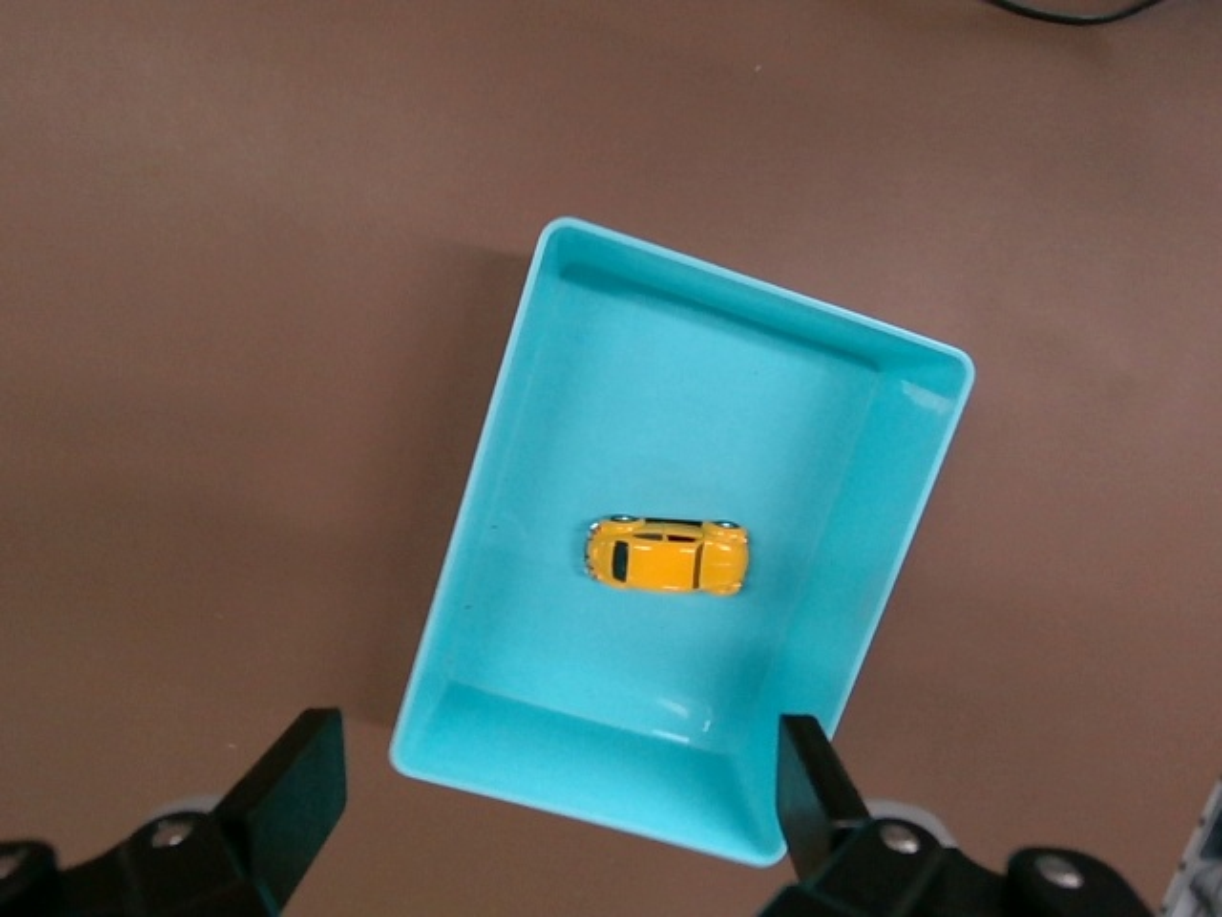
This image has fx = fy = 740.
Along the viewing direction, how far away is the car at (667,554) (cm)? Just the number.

46.5

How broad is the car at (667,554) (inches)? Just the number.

1.8

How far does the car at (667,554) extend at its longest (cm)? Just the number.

10.6

